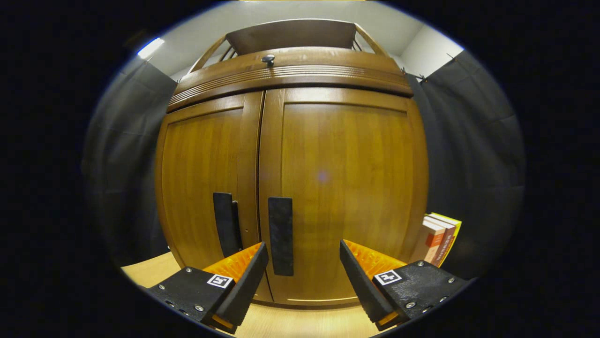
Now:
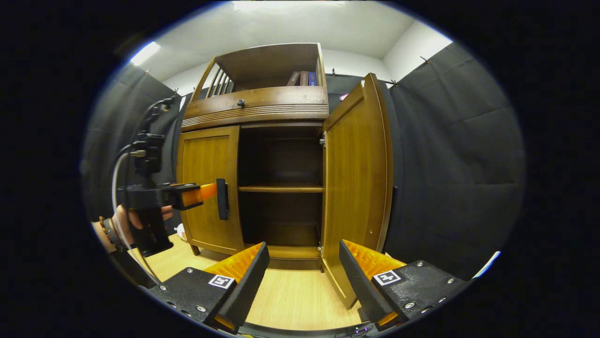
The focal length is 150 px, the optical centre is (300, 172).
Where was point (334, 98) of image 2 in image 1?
hidden
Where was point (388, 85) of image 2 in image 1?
[417, 80]
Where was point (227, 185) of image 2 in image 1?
[238, 203]
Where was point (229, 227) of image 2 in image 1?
hidden
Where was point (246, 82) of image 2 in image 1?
hidden
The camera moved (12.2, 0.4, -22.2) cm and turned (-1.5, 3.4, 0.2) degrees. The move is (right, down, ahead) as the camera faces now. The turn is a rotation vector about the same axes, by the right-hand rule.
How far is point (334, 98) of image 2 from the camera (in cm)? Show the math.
Same point in image 1: hidden, so can't triangulate
Estimated depth ≈ 97.6 cm
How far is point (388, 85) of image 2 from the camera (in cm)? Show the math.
Same point in image 1: (417, 80)
Lens distortion: too large to triangulate
Estimated depth ≈ 94.8 cm
